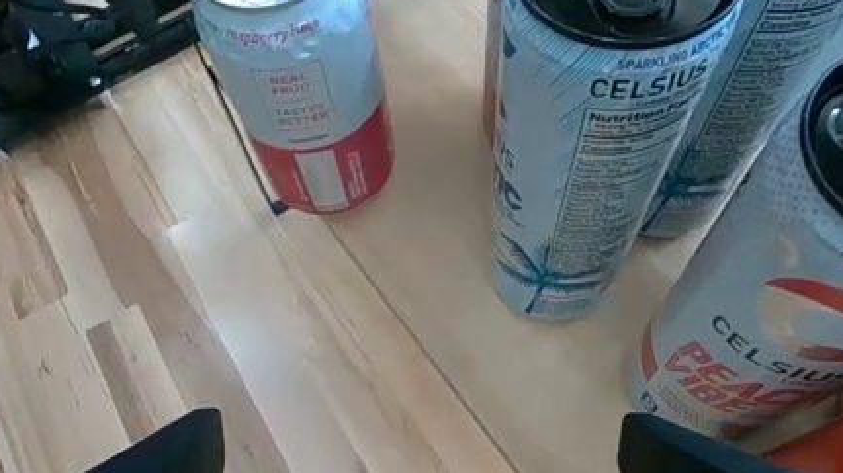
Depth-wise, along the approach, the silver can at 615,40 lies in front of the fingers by 6 cm.
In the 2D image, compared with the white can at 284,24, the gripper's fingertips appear lower.
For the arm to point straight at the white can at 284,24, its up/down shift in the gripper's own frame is 8 cm up.
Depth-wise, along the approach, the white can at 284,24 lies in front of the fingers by 13 cm.
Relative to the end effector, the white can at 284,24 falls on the left.
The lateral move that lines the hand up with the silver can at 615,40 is 4 cm to the right.
